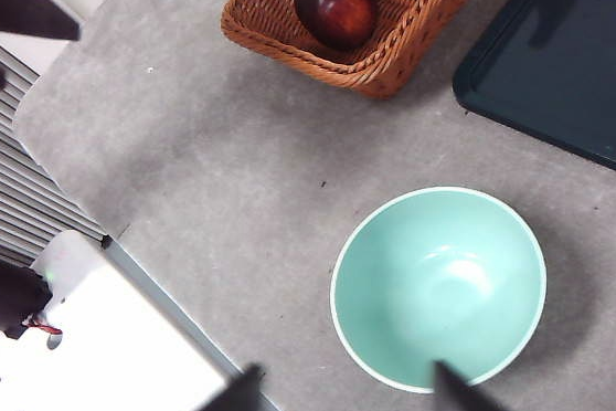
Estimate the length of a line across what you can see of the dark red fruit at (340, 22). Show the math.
True size ≈ 6.0 cm
Edges: (301, 22), (374, 22)
Size in pixels = 374 - 301 = 73 px
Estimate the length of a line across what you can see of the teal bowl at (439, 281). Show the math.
True size ≈ 12.1 cm
Edges: (331, 306), (545, 270)
Size in pixels = √((545 - 331)² + (306 - 270)²) = 217 px
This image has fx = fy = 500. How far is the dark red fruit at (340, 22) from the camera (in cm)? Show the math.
Distance = focal length · true size / size in pixels = 500 · 6.0 / 73 = 41.1 cm
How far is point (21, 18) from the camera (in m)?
0.300
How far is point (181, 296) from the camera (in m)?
0.418
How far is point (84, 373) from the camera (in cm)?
42.7
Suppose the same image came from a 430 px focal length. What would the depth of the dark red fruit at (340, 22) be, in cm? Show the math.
Distance = focal length · true size / size in pixels = 430 · 6.0 / 73 = 35.3 cm
